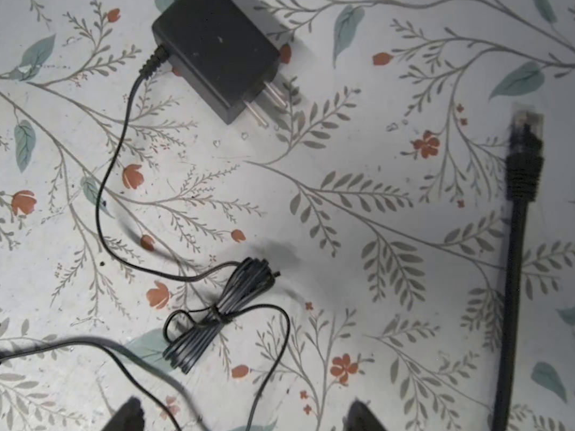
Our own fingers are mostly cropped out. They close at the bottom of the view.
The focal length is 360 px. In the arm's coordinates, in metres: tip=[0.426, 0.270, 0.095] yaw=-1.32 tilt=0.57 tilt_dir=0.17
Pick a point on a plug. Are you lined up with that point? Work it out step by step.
Plug: pixel (222, 55)
Where the gripper would land: (232, 344)
Error right in the image ≈ -0.005 m
Error up in the image ≈ 0.121 m
Image right, in the arm's axes = (cos(yaw), sin(yaw)) = (cos(-1.32), sin(-1.32)) = (0.248, -0.969)
Image up, in the arm's axes = (-sin(yaw), cos(yaw)) = (0.969, 0.248)
Move = error right × image right + error up × image up = -0.005 × (0.248, -0.969) + 0.121 × (0.969, 0.248) = (0.116, 0.035) m
Goal = tip + move = (0.426, 0.270) + (0.116, 0.035) = (0.542, 0.305) m
Length of the move = √(0.116² + 0.035²) = 0.121 m
Lined up (within 0.02 m)? 0.121 ≥ 0.02, so no
